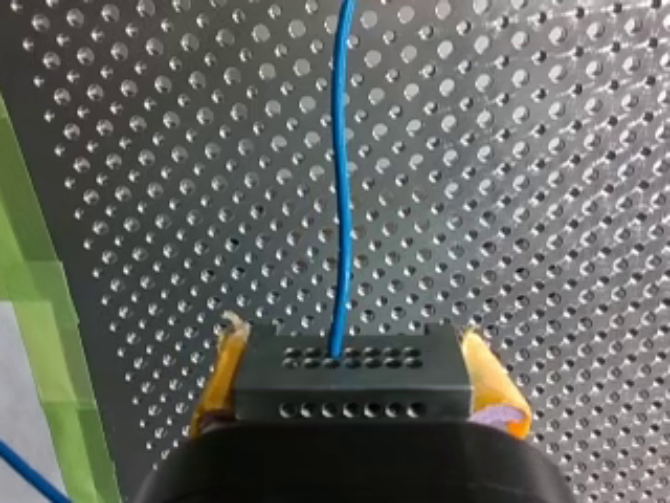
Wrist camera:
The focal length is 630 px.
What depth would a depth sensor at the camera report for the spot at (415, 311)? -> About 16.3in.
What depth would a depth sensor at the camera report for the spot at (455, 74)? -> About 14.0in.
What depth would a depth sensor at the camera report for the spot at (604, 193)? -> About 14.9in.
What depth would a depth sensor at the camera report for the spot at (440, 78)? -> About 14.0in.
What depth would a depth sensor at the camera report for the spot at (639, 424)? -> About 17.4in.
What depth would a depth sensor at the camera report for the spot at (114, 103)? -> About 14.6in.
Say the depth of the spot at (382, 97). -> About 14.3in.
What's the length of the vector from the spot at (639, 424) to the spot at (455, 74)? -> About 11.0in.
